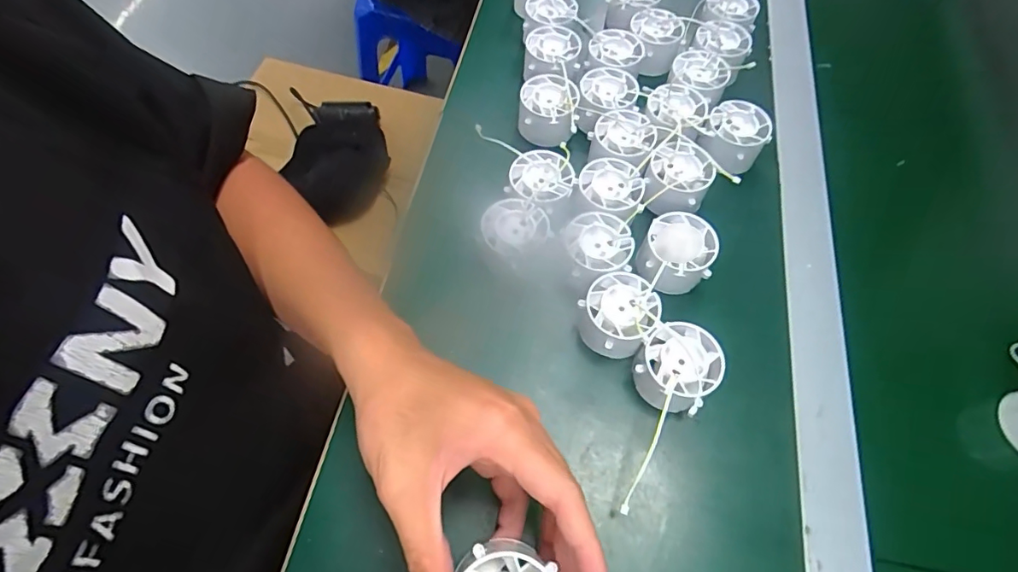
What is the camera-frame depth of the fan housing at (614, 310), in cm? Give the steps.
Edges: (620, 271), (619, 359)
Physical size across the view ≈ 6.0 cm
Apparent size = √((620 − 619)² + (359 − 271)²) = 88 px
Focal length ≈ 510 px
Depth = focal length × physical size / apparent size = 510 × 6.0 / 88 = 34.8 cm
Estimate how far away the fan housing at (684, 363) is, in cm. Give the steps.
Edges: (677, 321), (677, 413)
Physical size across the view ≈ 6.0 cm
Apparent size = 413 − 321 = 92 px
Depth = focal length × physical size / apparent size = 510 × 6.0 / 92 = 33.3 cm
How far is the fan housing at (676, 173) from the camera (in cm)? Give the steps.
Edges: (680, 140), (680, 211)
Physical size across the view ≈ 5.6 cm
Apparent size = 211 − 140 = 71 px
Depth = focal length × physical size / apparent size = 510 × 5.6 / 71 = 40.2 cm
